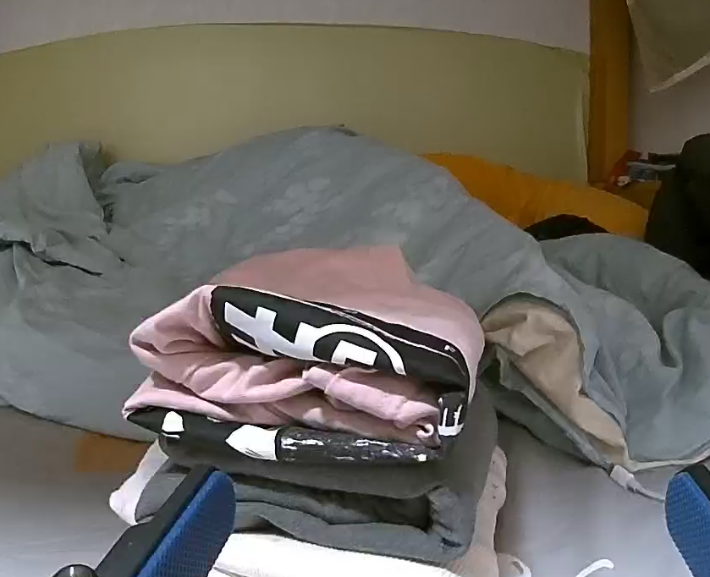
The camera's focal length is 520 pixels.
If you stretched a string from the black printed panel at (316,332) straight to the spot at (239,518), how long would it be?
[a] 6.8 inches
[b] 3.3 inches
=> [b]
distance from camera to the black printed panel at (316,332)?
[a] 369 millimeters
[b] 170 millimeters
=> [b]
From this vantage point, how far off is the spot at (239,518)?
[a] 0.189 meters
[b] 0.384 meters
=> [a]
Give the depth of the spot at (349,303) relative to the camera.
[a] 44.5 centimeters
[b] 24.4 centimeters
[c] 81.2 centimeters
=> [b]
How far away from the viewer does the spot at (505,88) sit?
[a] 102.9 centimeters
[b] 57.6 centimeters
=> [a]
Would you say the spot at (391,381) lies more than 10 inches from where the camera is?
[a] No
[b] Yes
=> [a]
